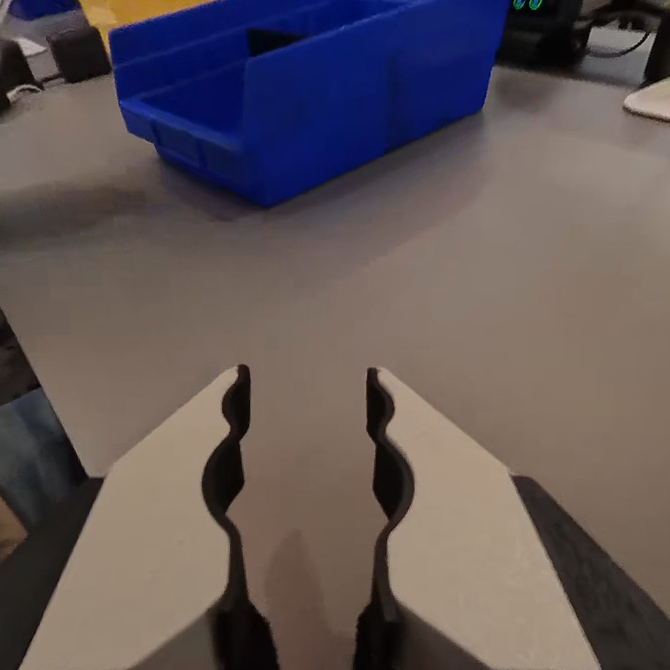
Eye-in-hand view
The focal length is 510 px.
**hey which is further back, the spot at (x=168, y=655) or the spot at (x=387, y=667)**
the spot at (x=387, y=667)

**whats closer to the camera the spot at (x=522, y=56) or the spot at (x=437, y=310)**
the spot at (x=437, y=310)

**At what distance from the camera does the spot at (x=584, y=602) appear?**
2.6 inches

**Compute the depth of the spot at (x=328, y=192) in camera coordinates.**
17.5 inches

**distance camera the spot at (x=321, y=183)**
18.0 inches

